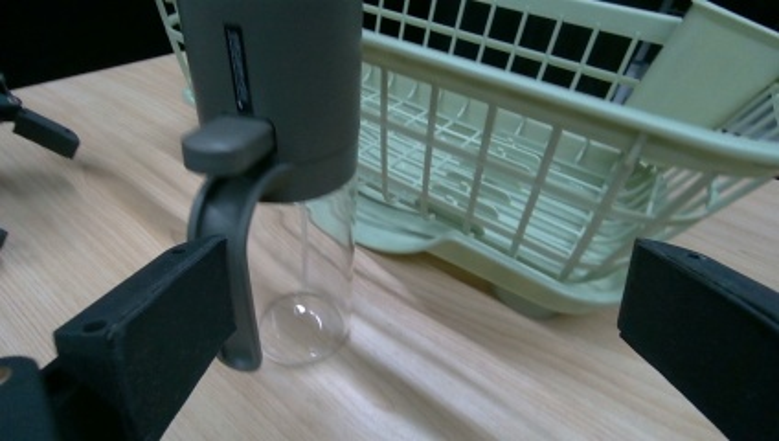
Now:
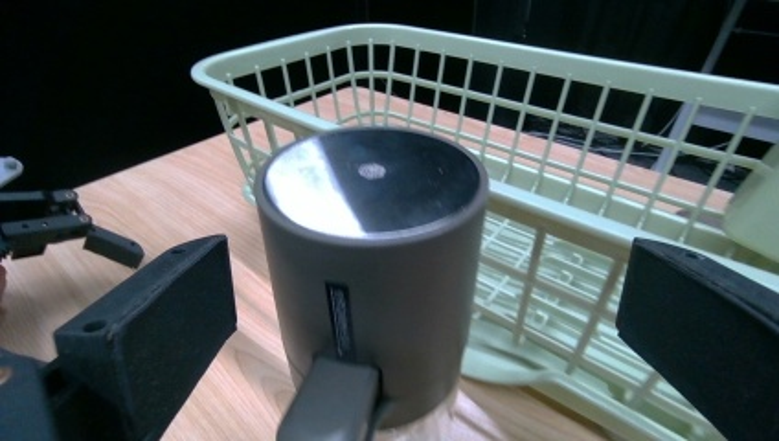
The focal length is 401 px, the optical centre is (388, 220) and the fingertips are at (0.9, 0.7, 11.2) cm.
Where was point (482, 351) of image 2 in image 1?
[399, 233]
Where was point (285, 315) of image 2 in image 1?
[194, 77]
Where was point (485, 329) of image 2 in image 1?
[405, 218]
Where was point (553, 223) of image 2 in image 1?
[445, 73]
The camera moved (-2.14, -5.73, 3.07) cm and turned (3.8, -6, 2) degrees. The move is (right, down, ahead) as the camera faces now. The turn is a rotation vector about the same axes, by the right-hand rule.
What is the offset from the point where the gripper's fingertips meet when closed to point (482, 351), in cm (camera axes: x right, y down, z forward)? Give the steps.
In image 1: (399, 233)
Lens distortion: small
Corrected for the turn = (399, 233) rotated by (-3.8, 6, -2) degrees = (442, 259)
Disparity in y = 259 - 351 = -92 px
Pixels from centre = 259 - 220 = 39 px
Depth = (focal length * move down - pixels from centre * move ahead) / disparity = (401 * (-5.73) - 39 * 3.07) / (-92) = (-2297.73 - 119.73) / (-92) = -2417.46 / (-92) = 26.3 cm
Right of the camera = (x - centre x) * depth / focal length = (482 - 388) * 26.3 / 401 = 6.2 cm
Down from the camera = (y - centre y) * depth / focal length = (351 - 220) * 26.3 / 401 = 8.6 cm
Offset = (right, down, depth) - fingertips = (6.2, 8.6, 26.3) - (0.9, 0.7, 11.2) = (5.3, 7.9, 15.1) cm
Would the fingertips close on that exact spot? no
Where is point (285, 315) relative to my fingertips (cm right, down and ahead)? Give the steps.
In image 1: (194, 77)
Lens distortion: small
Corrected for the turn = (194, 77) rotated by (-3.8, 6, -2) degrees = (243, 117)
Disparity in y = 117 - 315 = -198 px
Pixels from centre = 117 - 220 = -103 px
Depth = (focal length * move down - pixels from centre * move ahead) / disparity = (401 * (-5.73) - (-103) * 3.07) / (-198) = (-2297.73 - (-316.21)) / (-198) = -1981.52 / (-198) = 10.0 cm
Right of the camera = (x - centre x) * depth / focal length = (285 - 388) * 10.0 / 401 = -2.6 cm
Down from the camera = (y - centre y) * depth / focal length = (315 - 220) * 10.0 / 401 = 2.4 cm
Offset = (right, down, depth) - fingertips = (-2.6, 2.4, 10.0) - (0.9, 0.7, 11.2) = (-3.5, 1.7, -1.2) cm
Would the fingertips close on that exact spot? maybe
